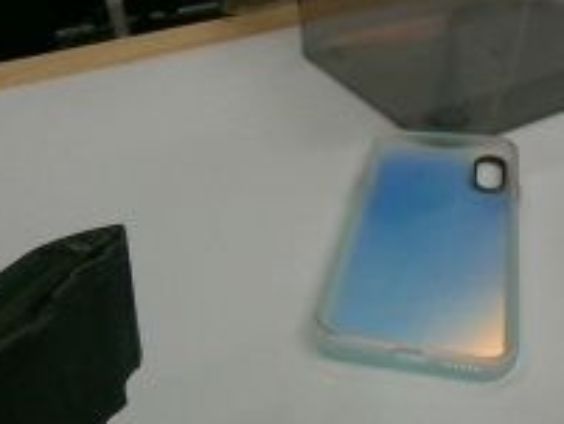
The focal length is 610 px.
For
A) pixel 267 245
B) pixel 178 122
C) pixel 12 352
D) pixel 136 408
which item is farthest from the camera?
pixel 178 122

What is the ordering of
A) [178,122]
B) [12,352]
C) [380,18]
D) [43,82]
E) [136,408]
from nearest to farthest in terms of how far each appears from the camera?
[12,352] < [136,408] < [380,18] < [178,122] < [43,82]

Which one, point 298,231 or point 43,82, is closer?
point 298,231

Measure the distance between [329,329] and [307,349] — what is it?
0.011 meters

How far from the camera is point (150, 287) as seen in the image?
25.5 cm

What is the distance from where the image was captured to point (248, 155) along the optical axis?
1.078ft

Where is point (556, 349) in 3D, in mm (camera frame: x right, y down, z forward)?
(100, 50, 207)

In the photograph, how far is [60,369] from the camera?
74 mm

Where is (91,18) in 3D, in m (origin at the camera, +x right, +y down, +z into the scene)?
(-0.512, -0.530, 1.780)

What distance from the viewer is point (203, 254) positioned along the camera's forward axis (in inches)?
10.58

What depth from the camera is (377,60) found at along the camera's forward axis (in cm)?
33.7

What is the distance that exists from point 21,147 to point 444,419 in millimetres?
270

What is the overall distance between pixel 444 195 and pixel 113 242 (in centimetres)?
22.0

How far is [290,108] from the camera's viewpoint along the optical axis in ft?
1.201

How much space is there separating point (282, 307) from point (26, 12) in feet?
5.187

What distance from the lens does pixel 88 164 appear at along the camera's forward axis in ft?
1.093

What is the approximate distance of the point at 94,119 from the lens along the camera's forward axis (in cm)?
37.1

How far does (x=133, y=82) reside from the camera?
0.406m

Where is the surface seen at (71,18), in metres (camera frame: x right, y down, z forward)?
(-0.566, -0.530, 1.787)

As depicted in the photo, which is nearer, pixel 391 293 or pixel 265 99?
pixel 391 293

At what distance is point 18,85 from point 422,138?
0.960 ft

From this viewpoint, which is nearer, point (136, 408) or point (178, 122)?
point (136, 408)

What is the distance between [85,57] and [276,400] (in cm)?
36.4
